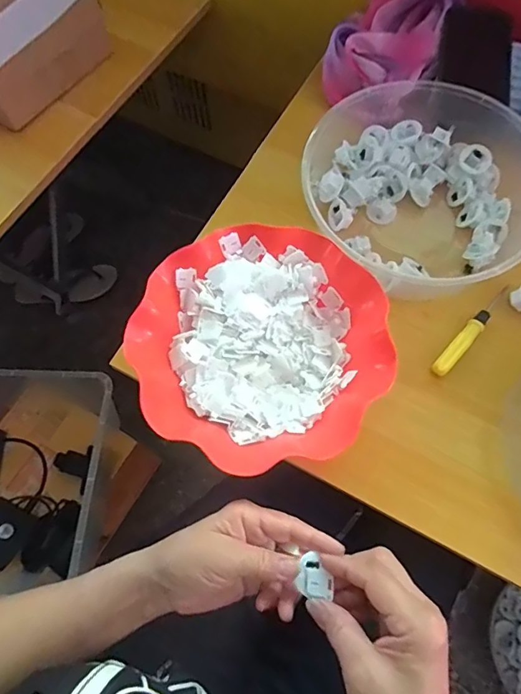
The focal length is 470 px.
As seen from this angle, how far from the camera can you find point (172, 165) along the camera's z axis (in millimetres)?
1149

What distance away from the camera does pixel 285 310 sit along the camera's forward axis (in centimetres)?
44.1

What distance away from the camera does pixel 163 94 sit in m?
1.071

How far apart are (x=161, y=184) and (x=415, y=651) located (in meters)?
1.106

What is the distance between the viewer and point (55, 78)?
661mm

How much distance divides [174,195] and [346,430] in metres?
0.946

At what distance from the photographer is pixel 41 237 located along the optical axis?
3.873ft

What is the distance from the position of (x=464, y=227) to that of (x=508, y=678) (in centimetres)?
75.3

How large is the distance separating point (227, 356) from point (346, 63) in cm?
39.1

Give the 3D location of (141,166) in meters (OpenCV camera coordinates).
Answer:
(-0.283, -0.430, 1.128)

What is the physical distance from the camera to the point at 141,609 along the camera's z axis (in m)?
0.362

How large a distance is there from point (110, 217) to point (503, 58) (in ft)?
2.878

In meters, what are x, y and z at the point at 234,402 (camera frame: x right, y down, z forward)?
(-0.023, 0.049, 0.419)

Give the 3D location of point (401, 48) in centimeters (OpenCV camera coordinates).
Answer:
(16.3, -34.6, 55.0)

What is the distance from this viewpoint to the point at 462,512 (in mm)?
411

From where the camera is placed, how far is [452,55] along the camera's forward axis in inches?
23.41

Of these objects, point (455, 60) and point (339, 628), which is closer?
point (339, 628)

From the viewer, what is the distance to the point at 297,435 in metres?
0.406

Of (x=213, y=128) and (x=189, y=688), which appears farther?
(x=213, y=128)

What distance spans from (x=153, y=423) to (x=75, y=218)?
0.927 metres

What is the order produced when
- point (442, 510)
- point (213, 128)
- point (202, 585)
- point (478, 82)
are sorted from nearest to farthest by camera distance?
point (202, 585) < point (442, 510) < point (478, 82) < point (213, 128)

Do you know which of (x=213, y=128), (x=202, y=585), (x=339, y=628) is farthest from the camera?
(x=213, y=128)
